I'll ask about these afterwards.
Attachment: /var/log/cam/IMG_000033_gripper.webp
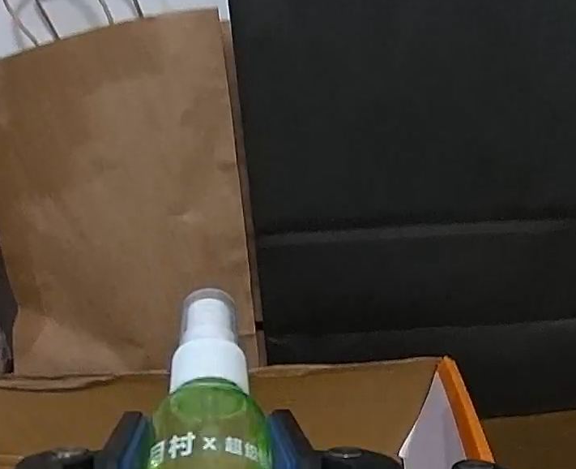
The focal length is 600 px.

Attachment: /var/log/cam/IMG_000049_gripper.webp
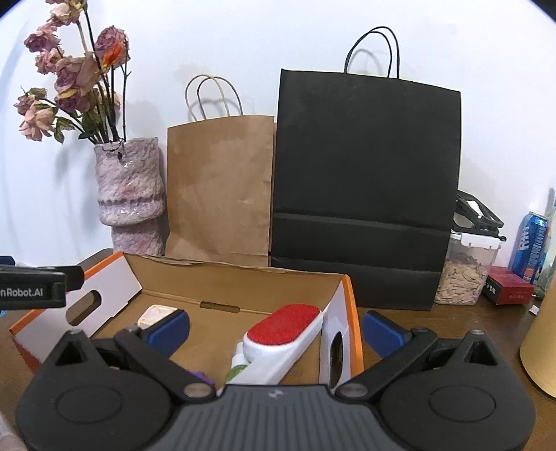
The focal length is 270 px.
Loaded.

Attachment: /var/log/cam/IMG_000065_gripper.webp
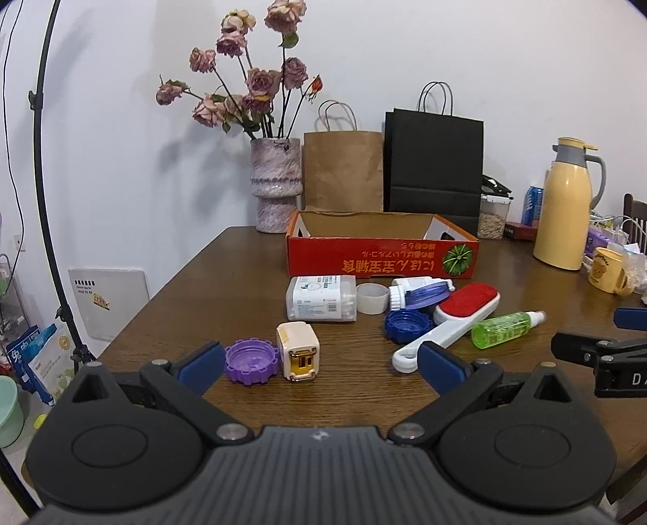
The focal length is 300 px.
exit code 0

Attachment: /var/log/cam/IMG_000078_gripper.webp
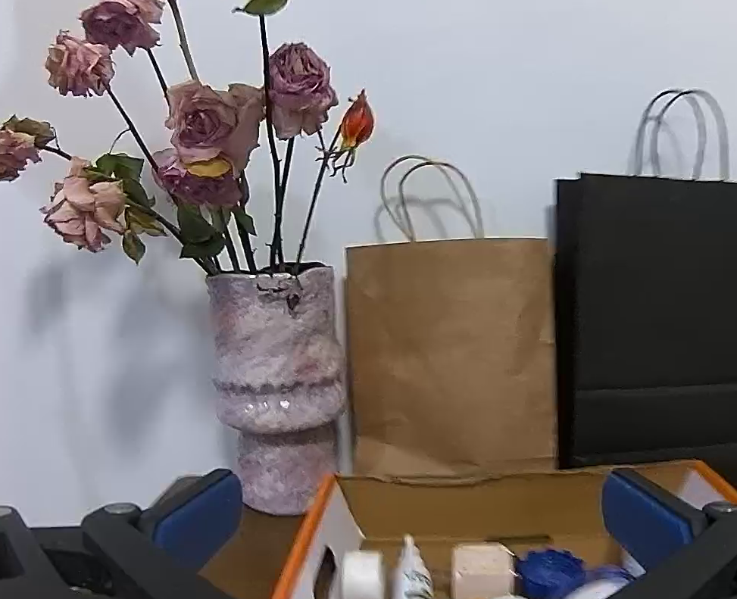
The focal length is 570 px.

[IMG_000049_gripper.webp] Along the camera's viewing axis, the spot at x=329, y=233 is fourteen inches out.
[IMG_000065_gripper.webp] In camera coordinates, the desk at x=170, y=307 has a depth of fifteen inches.
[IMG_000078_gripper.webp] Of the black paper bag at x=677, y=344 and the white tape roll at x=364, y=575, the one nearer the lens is the white tape roll.
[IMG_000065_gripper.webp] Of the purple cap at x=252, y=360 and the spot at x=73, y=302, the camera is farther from the spot at x=73, y=302.
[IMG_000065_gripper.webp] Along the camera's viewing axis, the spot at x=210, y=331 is thirteen inches out.
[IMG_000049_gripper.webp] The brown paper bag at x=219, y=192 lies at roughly sixteen inches from the camera.
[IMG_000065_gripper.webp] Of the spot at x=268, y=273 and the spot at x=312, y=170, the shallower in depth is the spot at x=268, y=273.
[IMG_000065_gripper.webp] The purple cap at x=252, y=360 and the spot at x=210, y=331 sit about four inches from each other.
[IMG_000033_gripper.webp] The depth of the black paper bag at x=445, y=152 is thirteen inches.
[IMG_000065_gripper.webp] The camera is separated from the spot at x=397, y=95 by twenty-eight inches.
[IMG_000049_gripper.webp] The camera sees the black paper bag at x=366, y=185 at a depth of thirteen inches.
